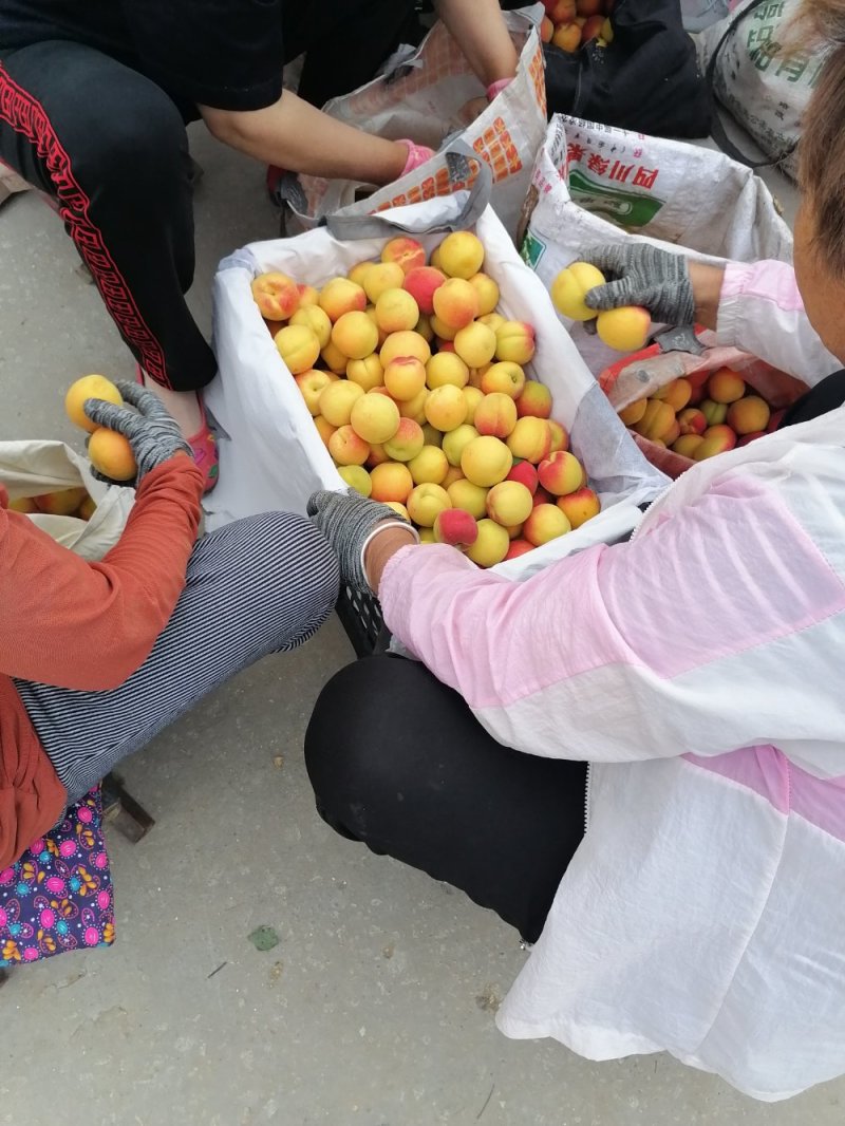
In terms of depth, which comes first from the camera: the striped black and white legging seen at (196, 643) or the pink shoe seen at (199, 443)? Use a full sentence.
Comparing how far the striped black and white legging seen at (196, 643) and the pink shoe seen at (199, 443) are from the camera, the nearer is the striped black and white legging.
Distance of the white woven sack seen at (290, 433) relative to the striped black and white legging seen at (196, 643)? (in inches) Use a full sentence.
As the crow flies, the striped black and white legging seen at (196, 643) to the white woven sack seen at (290, 433) is 9.9 in.
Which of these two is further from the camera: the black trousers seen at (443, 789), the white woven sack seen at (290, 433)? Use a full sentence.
Between the white woven sack seen at (290, 433) and the black trousers seen at (443, 789), the one that lies farther from the camera is the white woven sack.
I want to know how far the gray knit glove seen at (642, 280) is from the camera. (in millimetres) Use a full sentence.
The camera sees the gray knit glove seen at (642, 280) at a depth of 1182 mm.
